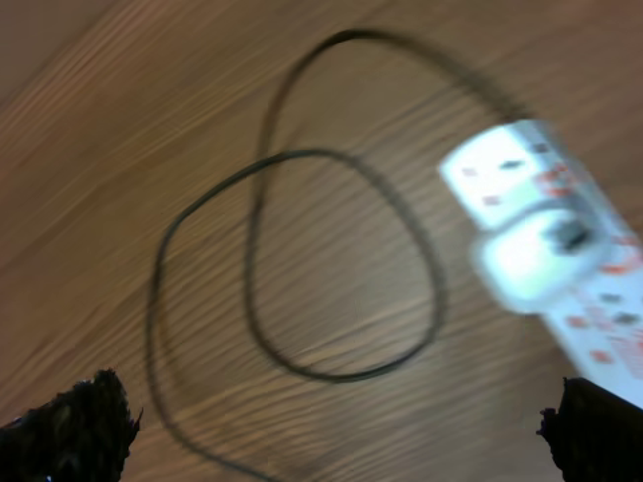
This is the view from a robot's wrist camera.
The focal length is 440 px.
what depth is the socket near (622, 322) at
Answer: about 23.0 centimetres
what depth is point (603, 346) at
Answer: about 23.4 centimetres
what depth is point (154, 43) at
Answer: about 40.7 centimetres
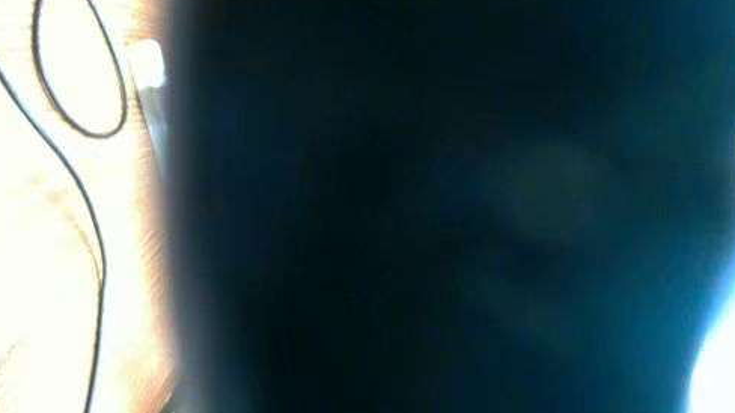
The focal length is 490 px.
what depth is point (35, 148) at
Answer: about 42.1 centimetres
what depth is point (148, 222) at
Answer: about 60.9 centimetres
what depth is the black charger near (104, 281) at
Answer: about 49.6 centimetres
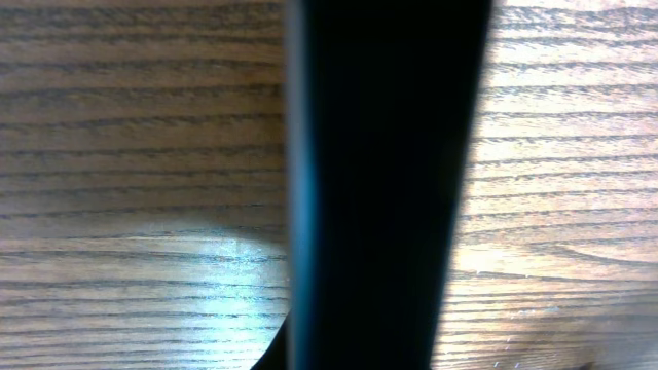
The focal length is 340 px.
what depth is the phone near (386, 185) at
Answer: about 9.7 centimetres
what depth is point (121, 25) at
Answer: about 7.1 centimetres
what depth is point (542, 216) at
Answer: about 12.2 centimetres
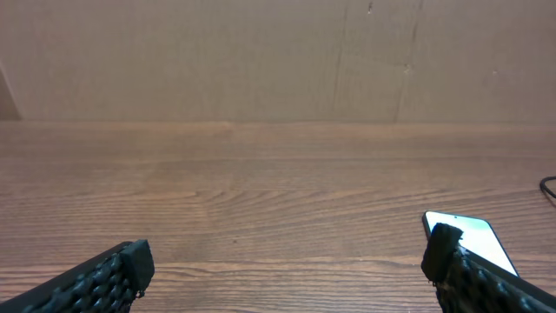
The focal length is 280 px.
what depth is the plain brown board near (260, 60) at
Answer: about 56.4 centimetres
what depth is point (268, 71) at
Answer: about 57.5 centimetres
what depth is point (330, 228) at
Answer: about 34.0 centimetres
